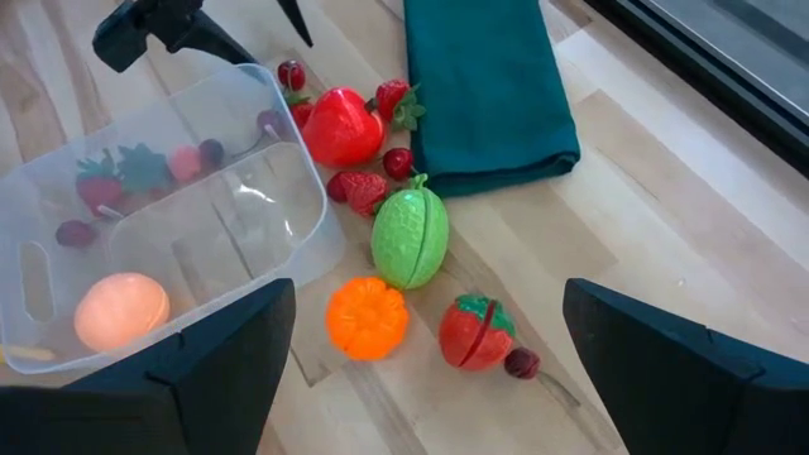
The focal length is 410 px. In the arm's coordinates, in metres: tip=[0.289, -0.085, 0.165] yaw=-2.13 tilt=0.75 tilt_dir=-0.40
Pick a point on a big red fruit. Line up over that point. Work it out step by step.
Big red fruit: pixel (344, 130)
Going straight down, the gripper lands at: (458, 347)
Gap right in the picture ≈ -0.072 m
Gap up in the picture ≈ 0.146 m
Picture right, in the arm's axes = (cos(yaw), sin(yaw)) = (cos(-2.13), sin(-2.13)) = (-0.531, -0.848)
Picture up, in the arm's axes = (-sin(yaw), cos(yaw)) = (0.848, -0.531)
Move = gap right · picture right + gap up · picture up = -0.072 · (-0.531, -0.848) + 0.146 · (0.848, -0.531) = (0.162, -0.016) m
New position = tip + move = (0.289, -0.085) + (0.162, -0.016) = (0.451, -0.101) m
Length of the move = √(0.162² + (-0.016)²) = 0.163 m
Lined up to begin with (within 0.02 m)? 0.163 ≥ 0.02, so no
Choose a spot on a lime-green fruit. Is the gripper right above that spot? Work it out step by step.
Lime-green fruit: pixel (411, 225)
Going straight down, the gripper lands at: (458, 347)
Gap right in the picture ≈ -0.025 m
Gap up in the picture ≈ 0.073 m
Picture right, in the arm's axes = (cos(yaw), sin(yaw)) = (cos(-2.13), sin(-2.13)) = (-0.531, -0.848)
Picture up, in the arm's axes = (-sin(yaw), cos(yaw)) = (0.848, -0.531)
Move = gap right · picture right + gap up · picture up = -0.025 · (-0.531, -0.848) + 0.073 · (0.848, -0.531) = (0.075, -0.018) m
New position = tip + move = (0.289, -0.085) + (0.075, -0.018) = (0.364, -0.103) m
Length of the move = √(0.075² + (-0.018)²) = 0.077 m
Lined up (within 0.02 m)? 0.077 ≥ 0.02, so no
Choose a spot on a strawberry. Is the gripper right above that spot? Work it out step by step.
Strawberry: pixel (363, 185)
Going straight down, the gripper lands at: (458, 347)
Gap right in the picture ≈ -0.061 m
Gap up in the picture ≈ 0.111 m
Picture right, in the arm's axes = (cos(yaw), sin(yaw)) = (cos(-2.13), sin(-2.13)) = (-0.531, -0.848)
Picture up, in the arm's axes = (-sin(yaw), cos(yaw)) = (0.848, -0.531)
Move = gap right · picture right + gap up · picture up = -0.061 · (-0.531, -0.848) + 0.111 · (0.848, -0.531) = (0.127, -0.007) m
New position = tip + move = (0.289, -0.085) + (0.127, -0.007) = (0.416, -0.092) m
Length of the move = √(0.127² + (-0.007)²) = 0.127 m
Lined up (within 0.02 m)? 0.127 ≥ 0.02, so no
